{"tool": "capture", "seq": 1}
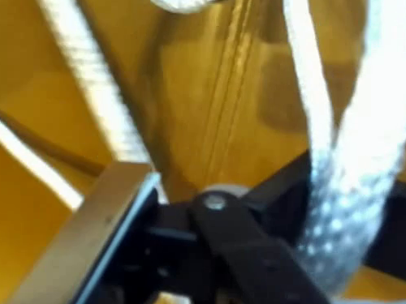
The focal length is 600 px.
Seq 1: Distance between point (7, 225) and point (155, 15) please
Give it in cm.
12.5 centimetres

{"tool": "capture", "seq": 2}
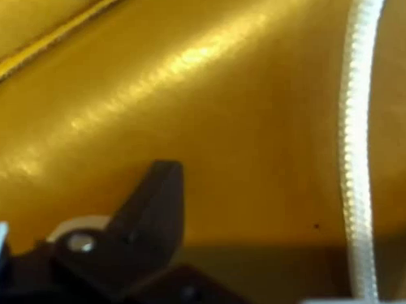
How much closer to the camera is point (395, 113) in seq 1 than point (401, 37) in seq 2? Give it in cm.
3.0 centimetres

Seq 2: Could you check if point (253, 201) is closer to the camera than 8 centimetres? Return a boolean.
false

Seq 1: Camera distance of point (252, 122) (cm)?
27.2 centimetres

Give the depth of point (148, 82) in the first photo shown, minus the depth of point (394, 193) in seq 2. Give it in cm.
10.4 centimetres

